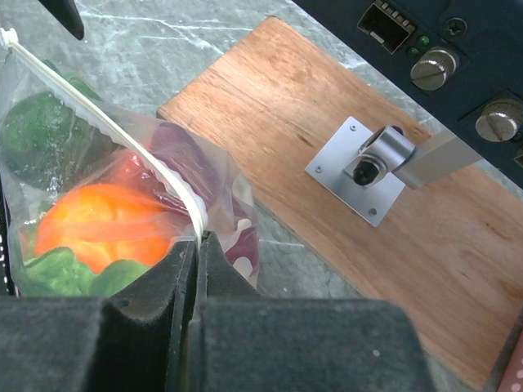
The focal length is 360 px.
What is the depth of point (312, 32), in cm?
48.9
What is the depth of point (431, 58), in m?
0.101
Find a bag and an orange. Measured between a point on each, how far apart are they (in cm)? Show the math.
Bag: at (118, 184), depth ≈ 18.4 cm
Orange: at (106, 220), depth ≈ 17.7 cm
Difference across the image ≈ 1.9 cm
Depth difference = 18.4 - 17.7 = 0.7 cm
Straight-line distance = sqrt(difference across the image^2 + depth difference^2) = sqrt(1.9^2 + 0.7^2) = 2.0 cm
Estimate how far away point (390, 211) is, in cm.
39.4
